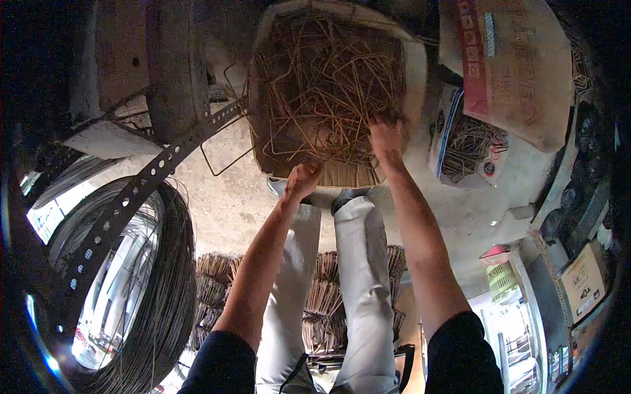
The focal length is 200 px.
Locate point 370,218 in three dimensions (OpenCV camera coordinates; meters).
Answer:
(0.156, 0.065, 0.585)

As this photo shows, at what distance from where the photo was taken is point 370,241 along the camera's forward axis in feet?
1.69

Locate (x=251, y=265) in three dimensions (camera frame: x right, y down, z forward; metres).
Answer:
(-0.099, 0.104, 0.281)

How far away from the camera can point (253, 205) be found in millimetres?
840

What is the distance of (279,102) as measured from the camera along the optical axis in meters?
0.46

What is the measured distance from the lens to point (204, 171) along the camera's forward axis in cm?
73.3

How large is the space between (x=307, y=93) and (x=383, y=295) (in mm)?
520

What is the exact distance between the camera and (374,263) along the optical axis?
1.507 ft

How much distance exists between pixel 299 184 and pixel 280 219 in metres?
0.10

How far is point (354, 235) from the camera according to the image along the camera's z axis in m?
0.56

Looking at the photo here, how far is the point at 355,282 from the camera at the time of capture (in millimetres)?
458

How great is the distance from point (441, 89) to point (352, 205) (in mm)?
507

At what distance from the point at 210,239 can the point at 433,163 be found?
3.747 feet

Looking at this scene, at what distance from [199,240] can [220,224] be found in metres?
0.28

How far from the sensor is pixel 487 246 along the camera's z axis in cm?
100.2

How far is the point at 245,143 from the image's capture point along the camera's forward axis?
0.66 meters

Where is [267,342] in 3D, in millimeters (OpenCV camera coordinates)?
(-112, 325, 352)
